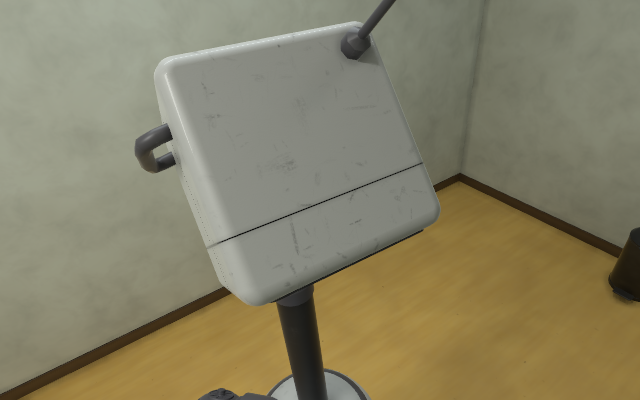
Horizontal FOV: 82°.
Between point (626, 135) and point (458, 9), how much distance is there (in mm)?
1267

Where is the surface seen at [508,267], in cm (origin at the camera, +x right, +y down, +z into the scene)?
(123.3, 44.1, 239.6)

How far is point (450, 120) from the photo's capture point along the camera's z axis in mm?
2881

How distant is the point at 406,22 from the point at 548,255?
1781mm

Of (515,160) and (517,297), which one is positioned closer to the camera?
(517,297)

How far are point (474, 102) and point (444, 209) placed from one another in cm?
87.3

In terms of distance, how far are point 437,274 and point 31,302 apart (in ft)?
7.385

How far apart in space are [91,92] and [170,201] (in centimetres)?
62.6

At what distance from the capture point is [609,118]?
7.030 feet

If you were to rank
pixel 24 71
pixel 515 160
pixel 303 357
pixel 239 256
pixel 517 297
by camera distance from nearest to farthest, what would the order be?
pixel 239 256
pixel 303 357
pixel 24 71
pixel 517 297
pixel 515 160

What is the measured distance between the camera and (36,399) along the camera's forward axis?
1.922m

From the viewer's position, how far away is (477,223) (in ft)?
9.158

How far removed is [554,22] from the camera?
2.203 meters

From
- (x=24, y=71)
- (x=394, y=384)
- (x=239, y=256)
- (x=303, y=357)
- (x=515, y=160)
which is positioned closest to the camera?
(x=239, y=256)

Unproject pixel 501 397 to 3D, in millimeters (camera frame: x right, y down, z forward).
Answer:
(856, 931, 1727)

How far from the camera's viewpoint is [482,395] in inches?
68.58

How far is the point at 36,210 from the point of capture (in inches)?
63.28

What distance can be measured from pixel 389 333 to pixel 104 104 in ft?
5.984

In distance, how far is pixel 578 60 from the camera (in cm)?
216.9

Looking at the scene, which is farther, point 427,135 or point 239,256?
point 427,135

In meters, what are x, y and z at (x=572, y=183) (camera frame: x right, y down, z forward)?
(1.697, -0.111, 2.462)

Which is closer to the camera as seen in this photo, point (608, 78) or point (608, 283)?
point (608, 78)

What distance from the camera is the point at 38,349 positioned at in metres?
1.886
